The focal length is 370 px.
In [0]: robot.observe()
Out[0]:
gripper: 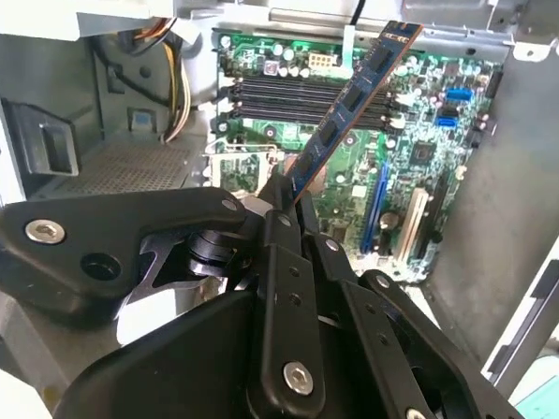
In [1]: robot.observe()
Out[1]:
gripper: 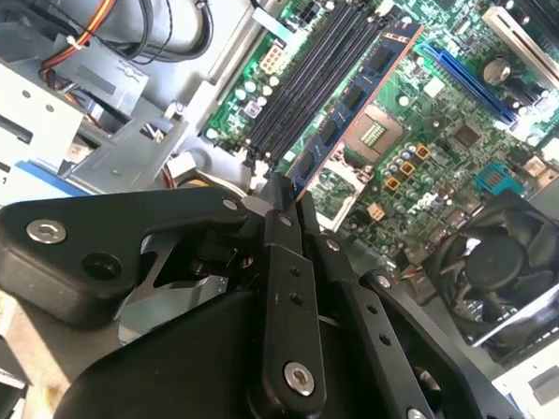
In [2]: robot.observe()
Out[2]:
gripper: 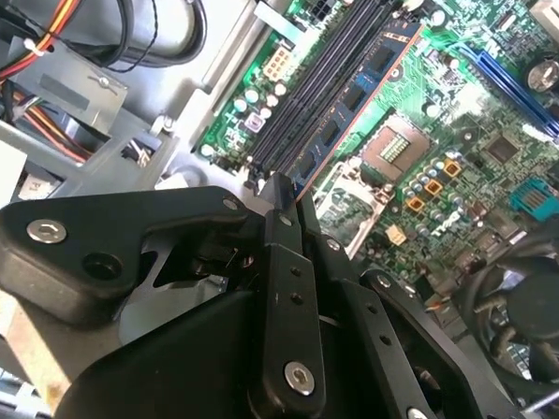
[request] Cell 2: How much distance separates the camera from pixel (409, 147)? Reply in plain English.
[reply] About 270 millimetres.
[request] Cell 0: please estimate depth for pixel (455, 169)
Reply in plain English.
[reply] That's 365 millimetres.
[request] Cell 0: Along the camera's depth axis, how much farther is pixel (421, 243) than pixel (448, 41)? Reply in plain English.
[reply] Around 85 millimetres deeper.
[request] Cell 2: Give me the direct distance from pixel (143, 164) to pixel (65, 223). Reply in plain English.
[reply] approx 168 millimetres
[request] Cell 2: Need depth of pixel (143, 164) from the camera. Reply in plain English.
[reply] Estimated at 232 millimetres.
